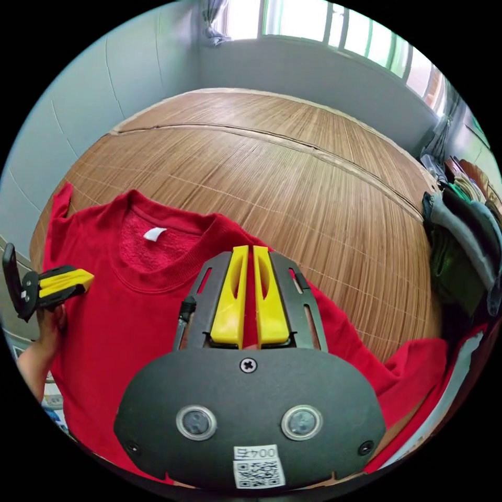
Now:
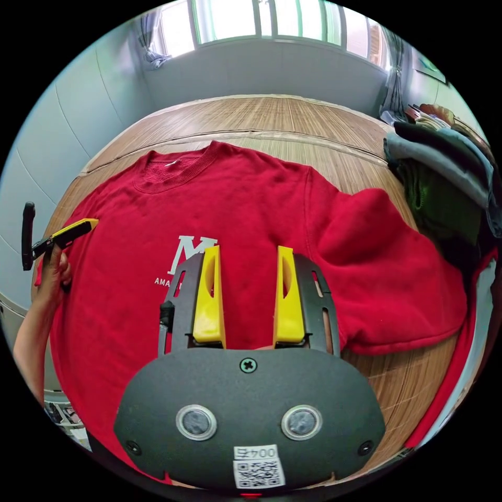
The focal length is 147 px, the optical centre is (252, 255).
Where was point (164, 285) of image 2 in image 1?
hidden
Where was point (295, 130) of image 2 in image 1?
[354, 161]
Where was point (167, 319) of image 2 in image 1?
on the gripper
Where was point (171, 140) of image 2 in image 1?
[223, 126]
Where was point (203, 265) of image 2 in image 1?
moved
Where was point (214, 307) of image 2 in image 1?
moved
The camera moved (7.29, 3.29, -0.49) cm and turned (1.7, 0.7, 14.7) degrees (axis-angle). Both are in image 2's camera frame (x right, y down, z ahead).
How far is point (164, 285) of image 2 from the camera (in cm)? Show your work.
In image 1: hidden, so can't triangulate
Estimated depth ≈ 14.1 cm
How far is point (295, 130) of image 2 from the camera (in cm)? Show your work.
In image 1: (354, 161)
Lens distortion: too large to triangulate
Estimated depth ≈ 28.1 cm
